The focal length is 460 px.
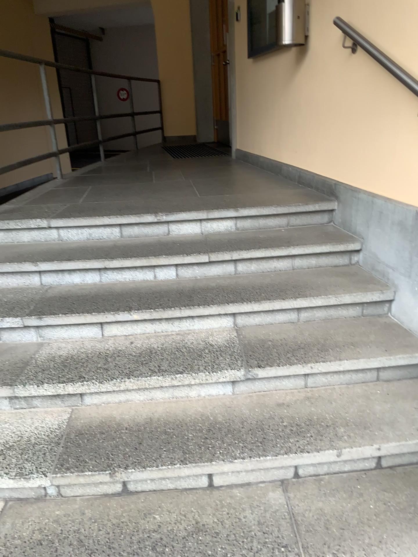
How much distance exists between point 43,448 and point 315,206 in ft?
6.18

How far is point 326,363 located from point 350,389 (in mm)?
152

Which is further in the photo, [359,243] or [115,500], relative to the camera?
[359,243]

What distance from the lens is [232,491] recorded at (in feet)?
5.34

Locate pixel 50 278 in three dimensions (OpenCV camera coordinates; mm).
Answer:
(-817, 32, 2391)

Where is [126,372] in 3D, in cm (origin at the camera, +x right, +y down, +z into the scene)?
(-33, 40, 188)

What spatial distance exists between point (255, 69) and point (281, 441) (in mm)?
3481

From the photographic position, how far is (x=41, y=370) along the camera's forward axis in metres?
1.92

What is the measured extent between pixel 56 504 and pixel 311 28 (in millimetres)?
2810

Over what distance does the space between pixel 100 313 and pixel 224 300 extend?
1.88 ft

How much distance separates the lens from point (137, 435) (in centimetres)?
169

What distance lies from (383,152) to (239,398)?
1307 millimetres

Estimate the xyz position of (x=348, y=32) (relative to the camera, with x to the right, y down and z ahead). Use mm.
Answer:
(723, -1237, 2383)

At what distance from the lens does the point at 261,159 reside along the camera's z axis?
4133mm

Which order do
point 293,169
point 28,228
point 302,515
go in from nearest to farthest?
point 302,515 < point 28,228 < point 293,169

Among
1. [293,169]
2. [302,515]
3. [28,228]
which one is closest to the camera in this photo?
[302,515]

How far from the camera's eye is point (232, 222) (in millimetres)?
2596

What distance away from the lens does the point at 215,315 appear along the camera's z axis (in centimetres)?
214

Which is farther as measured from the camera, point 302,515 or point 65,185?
point 65,185

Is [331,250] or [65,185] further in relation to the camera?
[65,185]

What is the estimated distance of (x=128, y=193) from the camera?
305 cm

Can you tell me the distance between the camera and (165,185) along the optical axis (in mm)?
3217

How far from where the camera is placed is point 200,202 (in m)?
2.73
